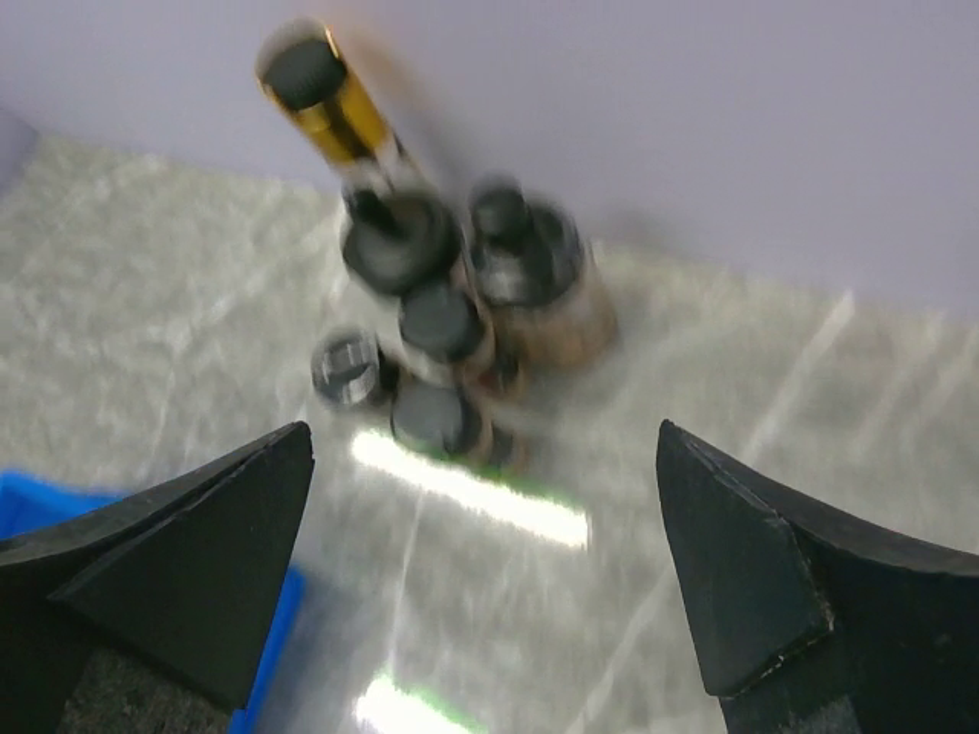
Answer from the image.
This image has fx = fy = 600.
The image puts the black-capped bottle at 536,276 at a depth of 281 mm.
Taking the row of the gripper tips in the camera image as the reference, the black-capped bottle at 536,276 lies above it.
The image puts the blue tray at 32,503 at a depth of 394 mm.
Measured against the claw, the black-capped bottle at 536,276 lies right.
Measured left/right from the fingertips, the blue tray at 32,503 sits 305 mm to the left.
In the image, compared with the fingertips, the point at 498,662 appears lower.
